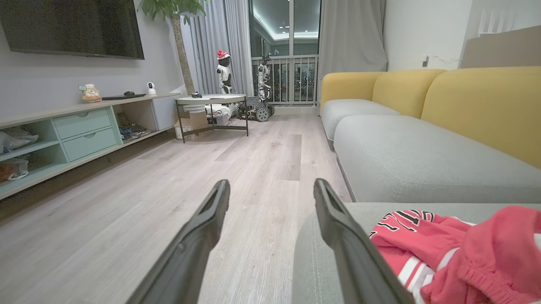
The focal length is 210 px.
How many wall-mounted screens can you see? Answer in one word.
One
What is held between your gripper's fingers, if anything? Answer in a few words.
nothing, the gripper is empty
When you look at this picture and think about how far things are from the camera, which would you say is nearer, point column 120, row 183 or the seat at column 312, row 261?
The seat at column 312, row 261.
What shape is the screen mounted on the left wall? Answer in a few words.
flat and rectangular
